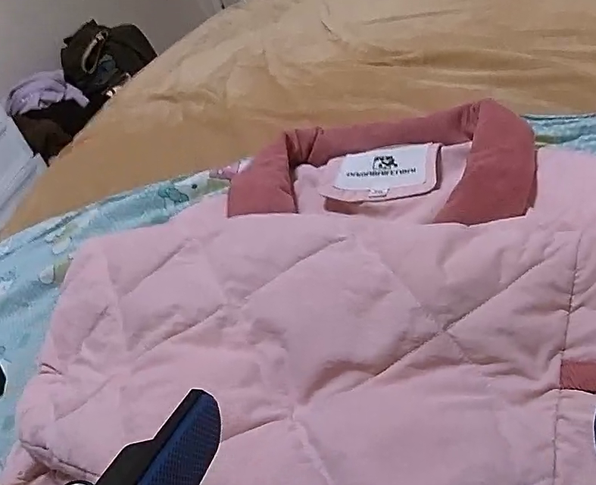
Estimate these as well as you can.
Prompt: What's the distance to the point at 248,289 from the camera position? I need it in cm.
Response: 23.3 cm.

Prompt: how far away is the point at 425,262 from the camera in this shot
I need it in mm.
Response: 195 mm.

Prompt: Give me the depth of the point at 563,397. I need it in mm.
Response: 139 mm.

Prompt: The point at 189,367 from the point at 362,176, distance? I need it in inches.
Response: 8.0 in.

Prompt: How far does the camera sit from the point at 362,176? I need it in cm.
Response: 35.0 cm.

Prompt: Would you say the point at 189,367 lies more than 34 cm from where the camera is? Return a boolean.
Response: False

